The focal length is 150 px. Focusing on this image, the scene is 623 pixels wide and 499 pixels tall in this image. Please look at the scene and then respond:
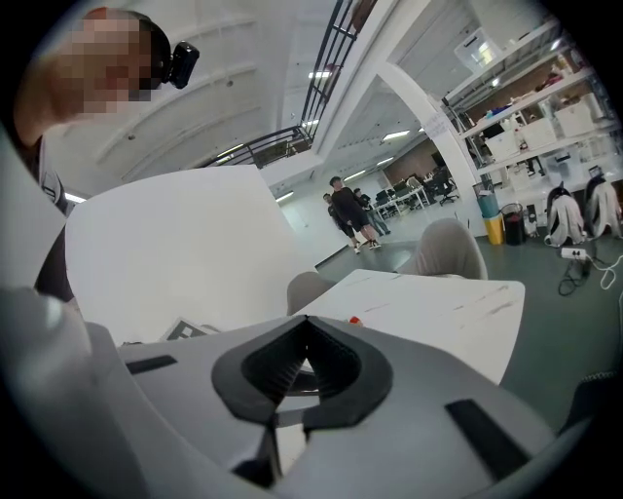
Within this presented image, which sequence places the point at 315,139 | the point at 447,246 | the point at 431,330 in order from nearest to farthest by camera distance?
1. the point at 431,330
2. the point at 447,246
3. the point at 315,139

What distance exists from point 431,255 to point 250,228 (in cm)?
146.7

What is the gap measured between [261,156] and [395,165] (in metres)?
5.407

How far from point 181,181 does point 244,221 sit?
91.8 cm

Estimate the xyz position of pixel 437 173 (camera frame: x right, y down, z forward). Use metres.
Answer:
(3.821, -2.203, 3.370)

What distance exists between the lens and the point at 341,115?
78.65 inches

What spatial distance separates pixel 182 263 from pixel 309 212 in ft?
11.939

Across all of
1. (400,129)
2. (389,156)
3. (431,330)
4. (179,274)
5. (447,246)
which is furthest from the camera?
(389,156)

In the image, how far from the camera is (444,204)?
362.0 cm

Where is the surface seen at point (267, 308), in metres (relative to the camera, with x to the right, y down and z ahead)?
(-0.436, 0.613, 1.371)

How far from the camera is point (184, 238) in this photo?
121.9 cm

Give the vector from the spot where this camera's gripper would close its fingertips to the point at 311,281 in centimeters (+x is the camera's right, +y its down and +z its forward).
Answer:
(0.6, 20.8, 99.6)

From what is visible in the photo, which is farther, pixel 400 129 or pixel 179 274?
pixel 400 129

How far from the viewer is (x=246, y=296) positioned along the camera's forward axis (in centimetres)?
133.2

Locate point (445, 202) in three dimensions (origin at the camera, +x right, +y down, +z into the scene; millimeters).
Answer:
(4444, -1478, 3770)

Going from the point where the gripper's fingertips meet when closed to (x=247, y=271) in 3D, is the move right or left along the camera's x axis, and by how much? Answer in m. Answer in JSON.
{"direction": "left", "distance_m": 0.608}

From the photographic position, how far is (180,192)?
123.5 cm

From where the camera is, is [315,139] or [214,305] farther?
[315,139]

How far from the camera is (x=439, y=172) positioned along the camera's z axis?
3300 millimetres

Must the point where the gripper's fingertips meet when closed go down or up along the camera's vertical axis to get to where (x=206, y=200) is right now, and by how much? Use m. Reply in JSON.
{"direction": "up", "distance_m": 0.536}

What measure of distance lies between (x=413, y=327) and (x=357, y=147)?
4.563 metres

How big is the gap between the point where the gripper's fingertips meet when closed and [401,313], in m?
0.356

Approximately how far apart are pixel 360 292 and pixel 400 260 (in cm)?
203.3

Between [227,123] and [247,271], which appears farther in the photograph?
[227,123]

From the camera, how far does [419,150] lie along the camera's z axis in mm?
4333

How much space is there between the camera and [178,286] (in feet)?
3.840

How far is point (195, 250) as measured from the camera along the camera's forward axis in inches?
48.78
